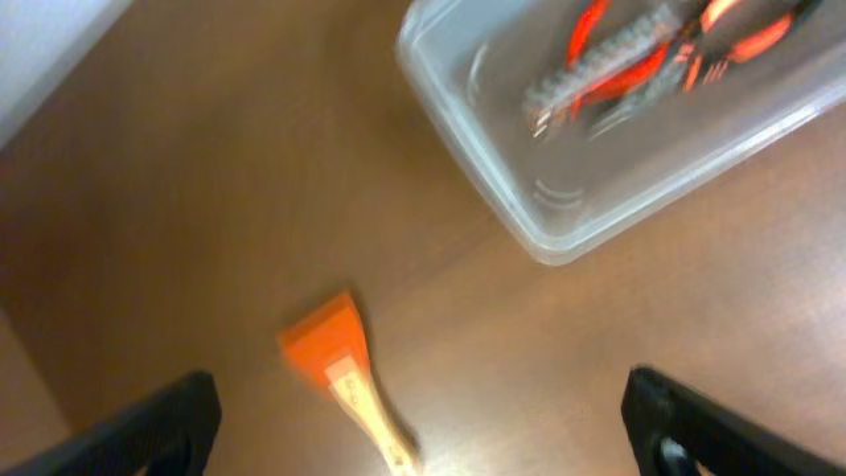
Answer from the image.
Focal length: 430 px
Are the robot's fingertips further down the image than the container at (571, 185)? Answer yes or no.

yes

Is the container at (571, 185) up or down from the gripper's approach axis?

down

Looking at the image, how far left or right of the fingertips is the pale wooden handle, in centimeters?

6.9 centimetres to the left

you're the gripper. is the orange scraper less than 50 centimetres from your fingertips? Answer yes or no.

yes

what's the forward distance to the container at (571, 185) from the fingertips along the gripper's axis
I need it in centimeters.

26.9 centimetres

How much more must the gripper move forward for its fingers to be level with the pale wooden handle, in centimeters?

23.9 centimetres

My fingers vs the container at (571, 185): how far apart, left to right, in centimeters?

12.2 centimetres to the right

